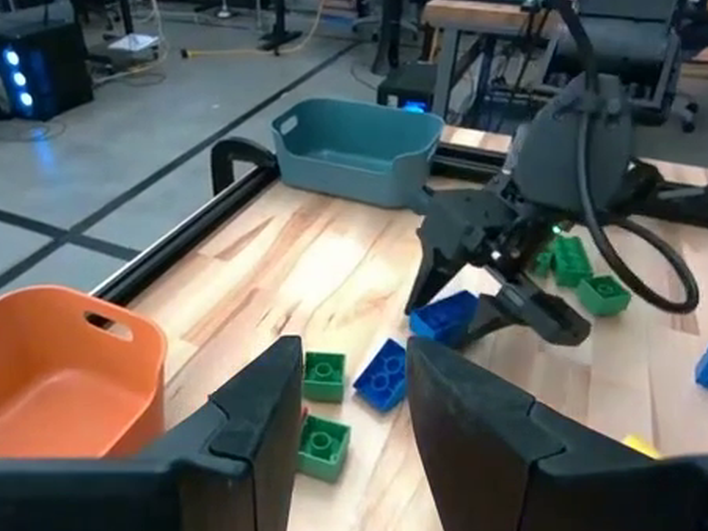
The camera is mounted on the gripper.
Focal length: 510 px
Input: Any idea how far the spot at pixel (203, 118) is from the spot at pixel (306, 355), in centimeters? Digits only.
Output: 331.6
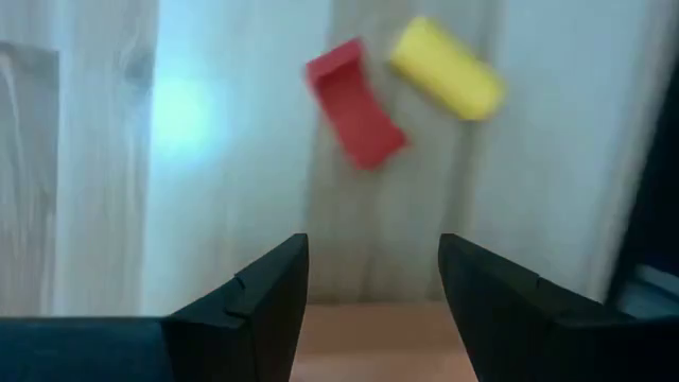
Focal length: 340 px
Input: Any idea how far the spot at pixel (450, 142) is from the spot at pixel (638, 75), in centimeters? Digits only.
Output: 14.1
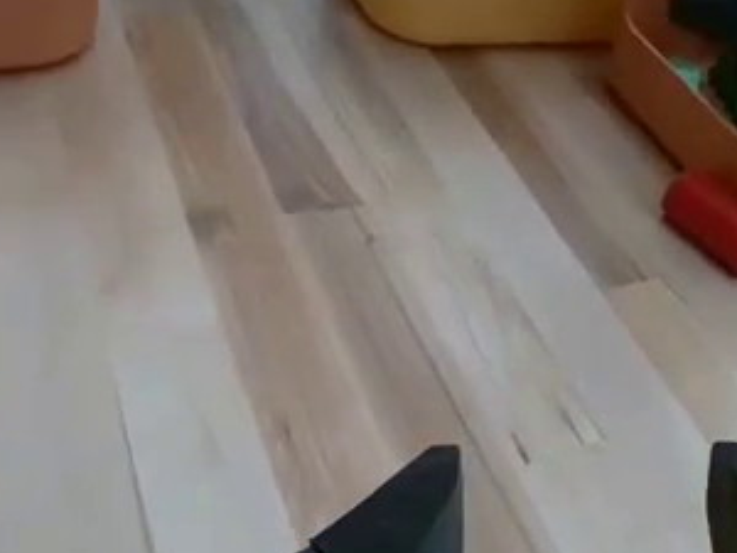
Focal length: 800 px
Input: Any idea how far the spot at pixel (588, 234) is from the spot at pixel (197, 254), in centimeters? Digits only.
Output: 19.4
